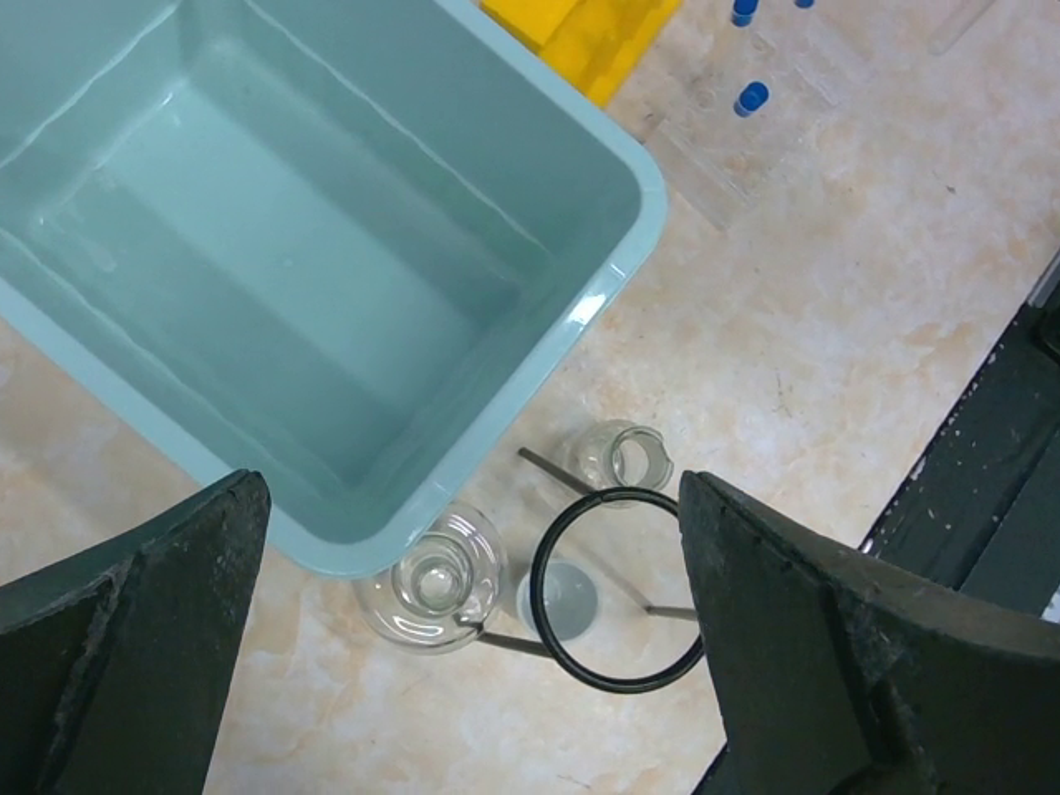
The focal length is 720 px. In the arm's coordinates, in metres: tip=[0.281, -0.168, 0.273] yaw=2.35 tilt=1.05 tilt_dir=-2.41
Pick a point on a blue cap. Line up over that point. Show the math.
Blue cap: pixel (754, 95)
Where the gripper would land: (443, 505)
Offset right in the image ≈ 0.208 m
Offset up in the image ≈ 0.269 m
Image right, in the arm's axes = (cos(yaw), sin(yaw)) = (cos(2.35), sin(2.35)) = (-0.703, 0.711)
Image up, in the arm's axes = (-sin(yaw), cos(yaw)) = (-0.711, -0.703)
Move = offset right × image right + offset up × image up = 0.208 × (-0.703, 0.711) + 0.269 × (-0.711, -0.703) = (-0.337, -0.041) m
Goal = tip + move = (0.281, -0.168) + (-0.337, -0.041) = (-0.056, -0.209) m
Distance to move = √((-0.337)² + (-0.041)²) = 0.339 m
Lined up before the move (within 0.02 m)? 0.339 ≥ 0.02, so no
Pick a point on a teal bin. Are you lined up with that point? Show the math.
Teal bin: pixel (290, 206)
Where the gripper would land: (443, 505)
Offset right in the image ≈ -0.083 m
Offset up in the image ≈ 0.173 m
Image right, in the arm's axes = (cos(yaw), sin(yaw)) = (cos(2.35), sin(2.35)) = (-0.703, 0.711)
Image up, in the arm's axes = (-sin(yaw), cos(yaw)) = (-0.711, -0.703)
Move = offset right × image right + offset up × image up = -0.083 × (-0.703, 0.711) + 0.173 × (-0.711, -0.703) = (-0.065, -0.181) m
Goal = tip + move = (0.281, -0.168) + (-0.065, -0.181) = (0.216, -0.349) m
Distance to move = √((-0.065)² + (-0.181)²) = 0.192 m
Lined up (within 0.02 m)? 0.192 ≥ 0.02, so no
